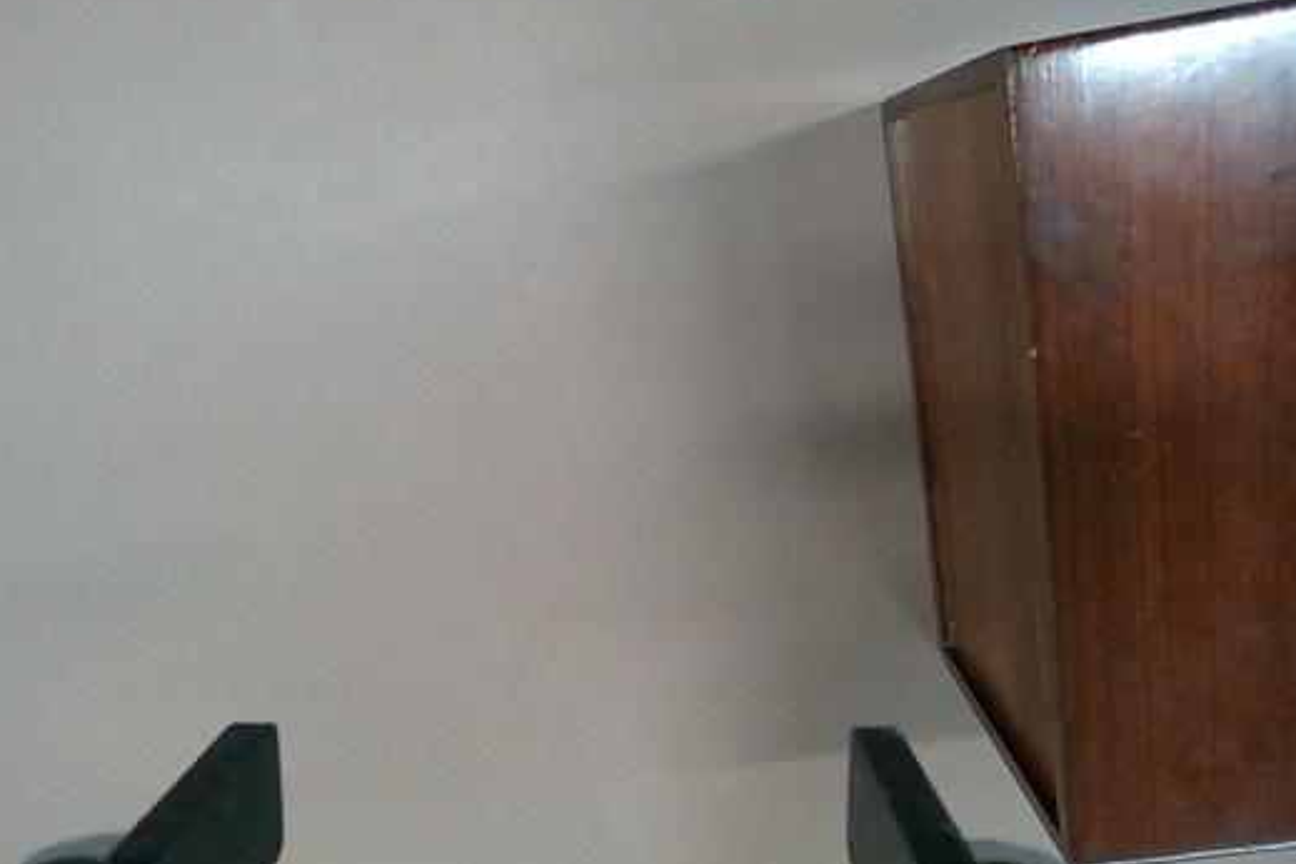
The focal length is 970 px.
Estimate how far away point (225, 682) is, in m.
0.650
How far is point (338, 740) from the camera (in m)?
0.656
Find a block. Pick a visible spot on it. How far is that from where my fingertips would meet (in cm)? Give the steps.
Where the fingertips would meet: pixel (563, 778), depth ≈ 16.4 cm
Block: pixel (1157, 216), depth ≈ 35.6 cm
Forward = object depth − fingertip depth = 35.6 − 16.4 = 19.2 cm
Right of the fingertips ≈ 20.8 cm
Down from the fingertips ≈ -13.5 cm
Distance = √(forward² + right² + down²) = √(19.2² + 20.8² + (-13.5)²) = 31.4 cm
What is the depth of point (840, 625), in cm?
62.2
